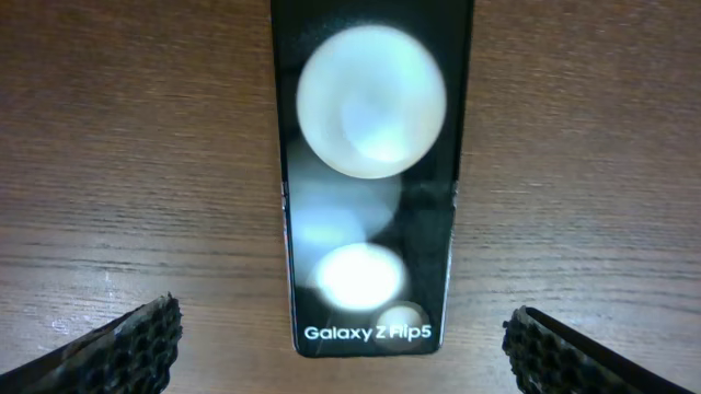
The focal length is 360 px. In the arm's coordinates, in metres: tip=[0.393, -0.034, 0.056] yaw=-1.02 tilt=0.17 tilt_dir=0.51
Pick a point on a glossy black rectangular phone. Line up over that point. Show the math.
Glossy black rectangular phone: pixel (370, 55)
Where the gripper would land: (347, 237)
Gap right in the image ≈ 0.007 m
Gap up in the image ≈ 0.073 m
Image right, in the arm's axes = (cos(yaw), sin(yaw)) = (cos(-1.02), sin(-1.02)) = (0.523, -0.852)
Image up, in the arm's axes = (-sin(yaw), cos(yaw)) = (0.852, 0.523)
Move = gap right × image right + gap up × image up = 0.007 × (0.523, -0.852) + 0.073 × (0.852, 0.523) = (0.066, 0.032) m
Goal = tip + move = (0.393, -0.034) + (0.066, 0.032) = (0.459, -0.002) m
Length of the move = √(0.066² + 0.032²) = 0.073 m
Already lined up (within 0.02 m)? 0.073 ≥ 0.02, so no
